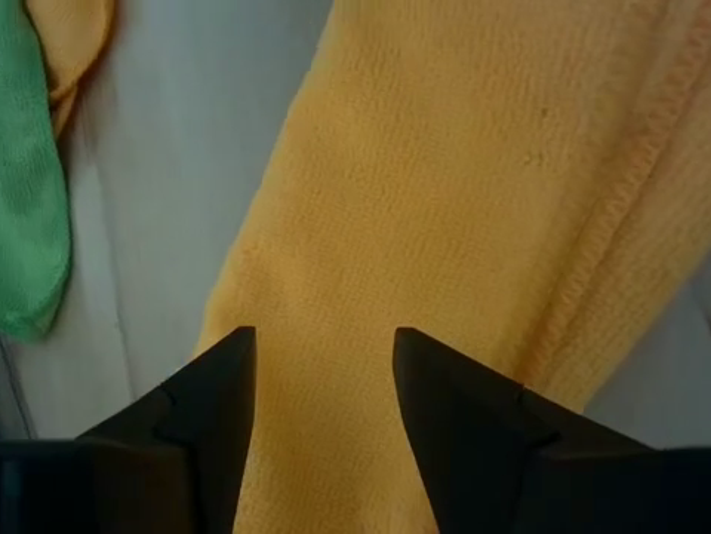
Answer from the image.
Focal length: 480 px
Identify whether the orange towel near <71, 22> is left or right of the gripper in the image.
Left.
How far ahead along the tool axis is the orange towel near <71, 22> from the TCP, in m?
0.137 m forward.
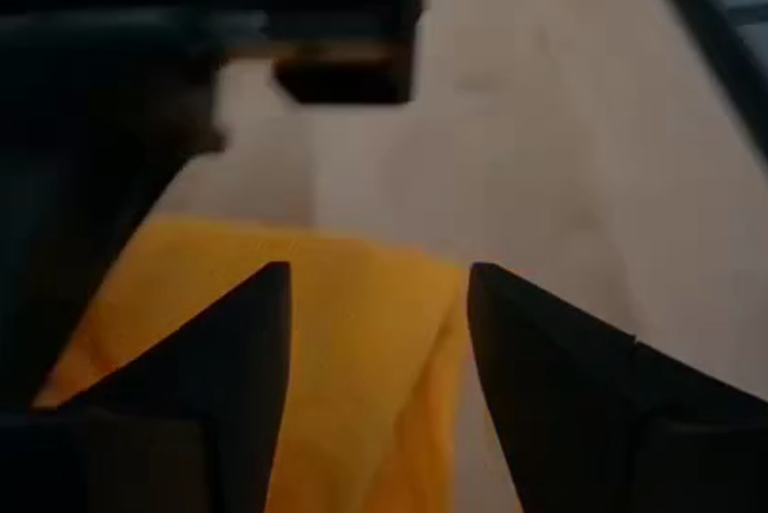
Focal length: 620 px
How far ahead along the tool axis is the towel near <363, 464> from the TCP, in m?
0.023 m forward.
